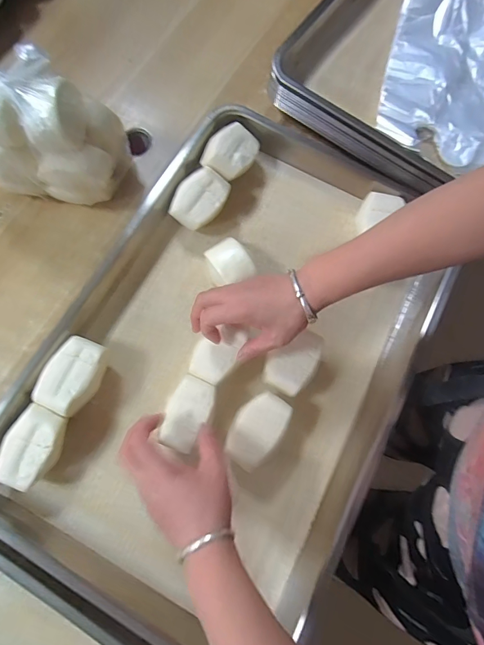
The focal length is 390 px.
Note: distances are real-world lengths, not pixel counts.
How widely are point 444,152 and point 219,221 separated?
331mm

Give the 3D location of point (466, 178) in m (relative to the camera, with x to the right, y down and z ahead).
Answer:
(0.189, -0.122, 0.327)

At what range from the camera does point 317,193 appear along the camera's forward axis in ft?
1.848

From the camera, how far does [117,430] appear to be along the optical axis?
48.2cm

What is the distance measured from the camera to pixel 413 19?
57.9cm

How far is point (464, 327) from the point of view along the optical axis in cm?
63.0

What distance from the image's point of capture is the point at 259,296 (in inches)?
16.15

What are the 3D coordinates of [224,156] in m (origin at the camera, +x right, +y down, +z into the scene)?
(-0.023, -0.221, 0.499)

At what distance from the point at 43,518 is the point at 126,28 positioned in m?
0.764

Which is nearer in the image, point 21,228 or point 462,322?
point 21,228

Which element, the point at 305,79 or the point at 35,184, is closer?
the point at 35,184

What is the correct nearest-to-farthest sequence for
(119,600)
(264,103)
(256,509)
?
1. (119,600)
2. (256,509)
3. (264,103)

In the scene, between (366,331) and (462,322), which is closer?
(366,331)

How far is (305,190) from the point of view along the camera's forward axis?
0.562 m

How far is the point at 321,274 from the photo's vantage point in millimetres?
388

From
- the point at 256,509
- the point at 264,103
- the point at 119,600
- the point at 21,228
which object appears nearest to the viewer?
the point at 119,600

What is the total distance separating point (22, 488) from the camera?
0.416 metres

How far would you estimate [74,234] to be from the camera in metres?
0.531

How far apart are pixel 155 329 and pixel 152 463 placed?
184 millimetres

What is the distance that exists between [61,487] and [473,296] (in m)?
0.630

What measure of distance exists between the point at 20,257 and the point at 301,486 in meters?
0.472

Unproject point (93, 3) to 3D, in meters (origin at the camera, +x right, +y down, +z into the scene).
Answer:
(-0.265, -0.571, 0.638)

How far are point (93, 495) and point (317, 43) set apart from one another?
68.1 cm
